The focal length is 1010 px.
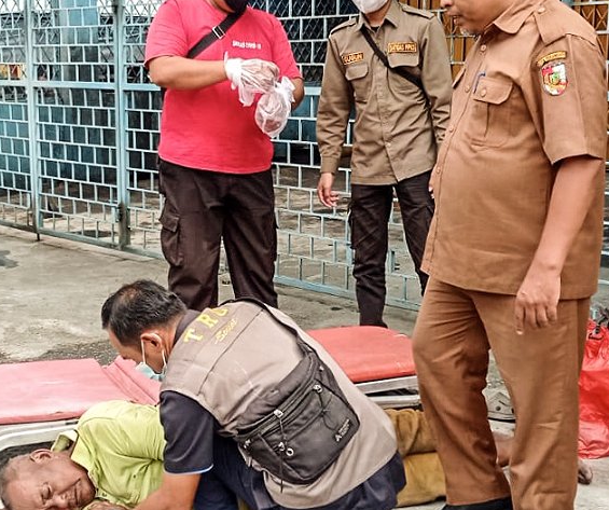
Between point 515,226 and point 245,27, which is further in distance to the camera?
point 245,27

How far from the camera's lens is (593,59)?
2224 mm

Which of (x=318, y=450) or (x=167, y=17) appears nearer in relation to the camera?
(x=318, y=450)

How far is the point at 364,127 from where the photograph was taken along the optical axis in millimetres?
4224

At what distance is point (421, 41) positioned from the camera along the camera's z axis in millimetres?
4066

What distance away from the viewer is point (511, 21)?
7.62 ft

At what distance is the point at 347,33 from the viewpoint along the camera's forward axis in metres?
4.20

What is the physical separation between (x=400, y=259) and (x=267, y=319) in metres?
4.19

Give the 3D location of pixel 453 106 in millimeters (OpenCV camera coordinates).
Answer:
(378, -378, 2559)

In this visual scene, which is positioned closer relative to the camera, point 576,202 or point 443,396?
point 576,202

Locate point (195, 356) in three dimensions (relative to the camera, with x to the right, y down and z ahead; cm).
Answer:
(-25, 23, 230)

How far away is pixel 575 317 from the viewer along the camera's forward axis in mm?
2363

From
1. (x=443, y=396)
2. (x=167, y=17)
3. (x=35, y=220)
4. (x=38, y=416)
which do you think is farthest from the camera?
(x=35, y=220)

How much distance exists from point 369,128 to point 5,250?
387cm

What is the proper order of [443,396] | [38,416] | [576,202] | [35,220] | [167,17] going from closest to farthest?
1. [576,202]
2. [443,396]
3. [38,416]
4. [167,17]
5. [35,220]

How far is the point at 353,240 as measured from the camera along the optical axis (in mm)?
4350

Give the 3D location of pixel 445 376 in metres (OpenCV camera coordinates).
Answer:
(0.37, 0.32, 2.60)

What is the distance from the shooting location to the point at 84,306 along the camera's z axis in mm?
5512

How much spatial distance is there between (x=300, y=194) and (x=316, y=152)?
3.18 feet

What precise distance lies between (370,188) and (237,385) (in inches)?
81.5

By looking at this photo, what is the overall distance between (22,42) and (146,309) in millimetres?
5957

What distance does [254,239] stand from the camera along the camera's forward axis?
3.99 metres

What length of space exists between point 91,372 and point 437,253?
1.59 m
